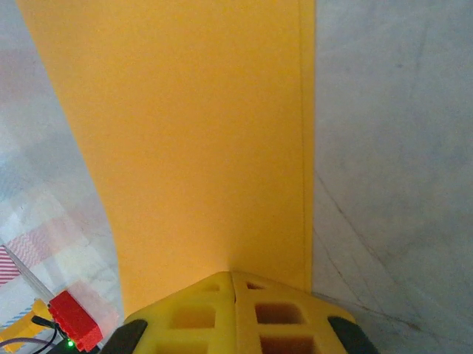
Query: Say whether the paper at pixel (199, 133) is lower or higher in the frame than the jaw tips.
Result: higher
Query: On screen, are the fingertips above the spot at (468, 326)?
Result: yes
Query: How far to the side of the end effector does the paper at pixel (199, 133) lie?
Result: left: 0.009 meters
